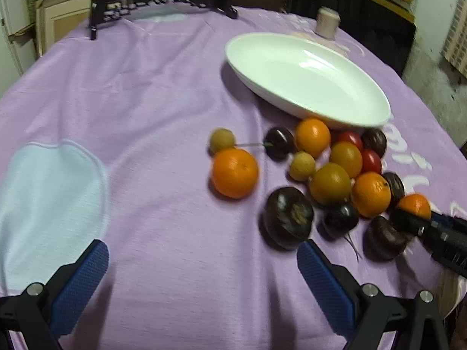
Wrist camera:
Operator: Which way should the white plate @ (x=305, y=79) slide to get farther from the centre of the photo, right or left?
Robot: right
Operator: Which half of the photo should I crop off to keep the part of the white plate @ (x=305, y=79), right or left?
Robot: left
